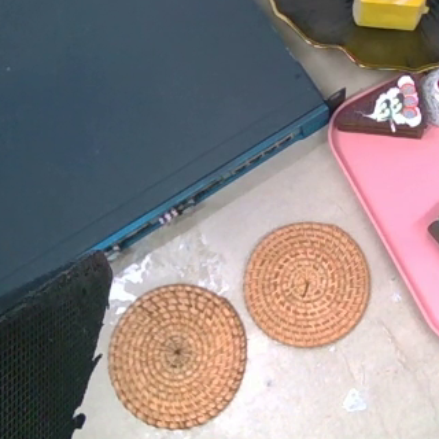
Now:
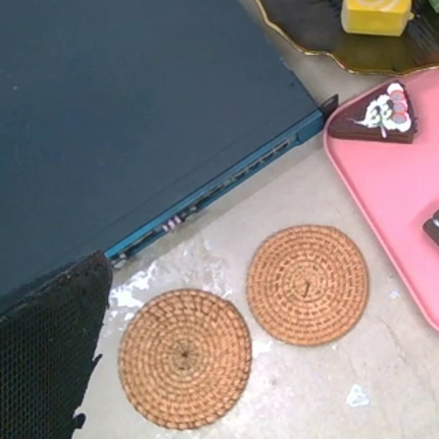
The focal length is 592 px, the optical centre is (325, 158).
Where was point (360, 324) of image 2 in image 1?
[359, 326]
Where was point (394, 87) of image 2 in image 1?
[405, 80]
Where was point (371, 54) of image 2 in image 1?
[382, 48]
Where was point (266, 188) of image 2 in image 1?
[267, 183]
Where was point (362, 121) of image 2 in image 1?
[371, 114]
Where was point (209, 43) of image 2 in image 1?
[213, 29]
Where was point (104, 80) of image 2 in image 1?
[103, 64]
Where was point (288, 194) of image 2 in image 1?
[290, 189]
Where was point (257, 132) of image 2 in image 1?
[260, 124]
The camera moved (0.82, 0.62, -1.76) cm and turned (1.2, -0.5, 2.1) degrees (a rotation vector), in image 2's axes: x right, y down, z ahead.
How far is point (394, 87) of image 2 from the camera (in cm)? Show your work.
In image 1: (405, 80)
Lens distortion: small
Without the rotation = (405, 80) rotated by (-1.2, 0.5, -2.1) degrees = (407, 90)
Parallax in x = 407 − 394 = 13 px
Pixels from centre = 407 − 325 = 82 px
Depth = (focal length × move right − pixels from centre × move ahead) / parallax = (592 × 0.82 − 82 × (-1.76)) / 13 = (485.44 − (-144.32)) / 13 = 629.76 / 13 = 48.4 cm
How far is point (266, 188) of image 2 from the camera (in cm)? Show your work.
In image 1: (267, 183)
Lens distortion: small
Without the rotation = (267, 183) rotated by (-1.2, 0.5, -2.1) degrees = (273, 197)
Parallax in y = 197 − 188 = 9 px, too small to triangulate
Depth by eye ≈ 50.9 cm
